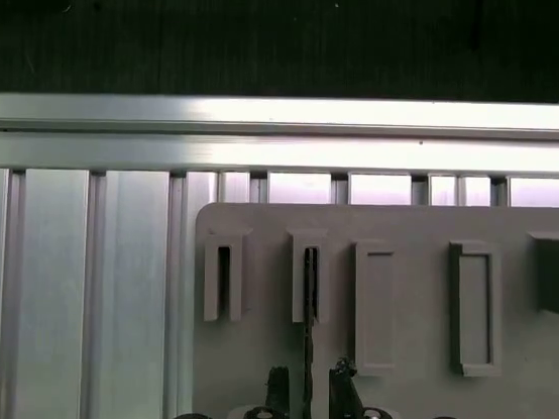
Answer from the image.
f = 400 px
> what is distance of the point at column 73, row 1 to the camera
Roughly is fine. Spell it out.
ninety-eight centimetres
> Check whether the distance from the camera to the point at column 288, row 68 exceeds 160 centimetres.
no
> Distance of the point at column 374, row 16 from the lens? Roughly is fine. Spell it out.
one hundred centimetres
> Work out how far the point at column 228, row 62 is from the camera's viewpoint. Roughly is fine. Spell it out.
ninety-eight centimetres
> How much distance lies between the point at column 93, row 51 and the point at column 266, row 418, point to point? Roughly is fine. Spell it out.
one hundred eight centimetres
